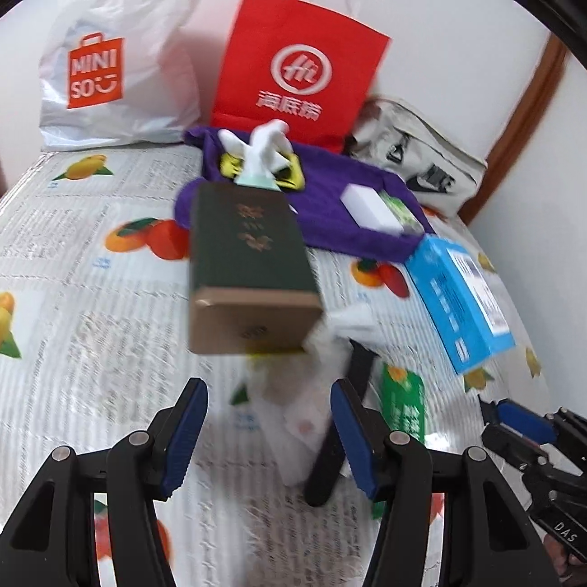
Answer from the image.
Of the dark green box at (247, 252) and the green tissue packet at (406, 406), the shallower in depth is the dark green box.
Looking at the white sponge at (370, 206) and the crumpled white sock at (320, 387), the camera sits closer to the crumpled white sock.
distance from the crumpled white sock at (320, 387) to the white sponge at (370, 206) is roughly 23.8 cm
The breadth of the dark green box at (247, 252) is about 7.6 cm.
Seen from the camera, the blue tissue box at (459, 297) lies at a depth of 24.3 cm.
